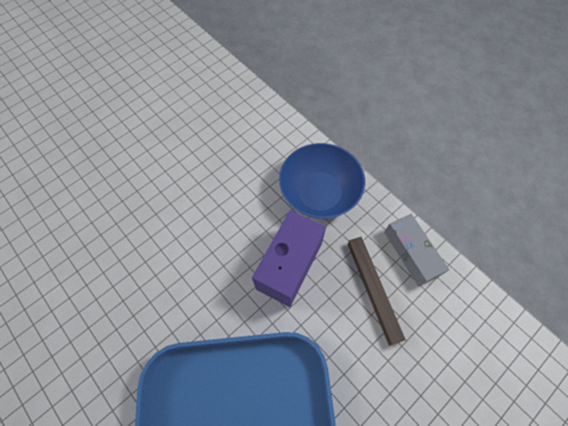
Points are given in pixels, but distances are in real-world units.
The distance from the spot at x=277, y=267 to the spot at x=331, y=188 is 7 inches.
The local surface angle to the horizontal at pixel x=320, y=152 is 63°.
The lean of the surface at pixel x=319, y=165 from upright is 47°.
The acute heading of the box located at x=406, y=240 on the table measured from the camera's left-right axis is 65°.
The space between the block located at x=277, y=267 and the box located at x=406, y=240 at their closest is 4 inches.
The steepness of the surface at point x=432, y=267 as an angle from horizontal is 0°.
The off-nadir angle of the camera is 24°.
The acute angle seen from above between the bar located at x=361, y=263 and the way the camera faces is 16°.
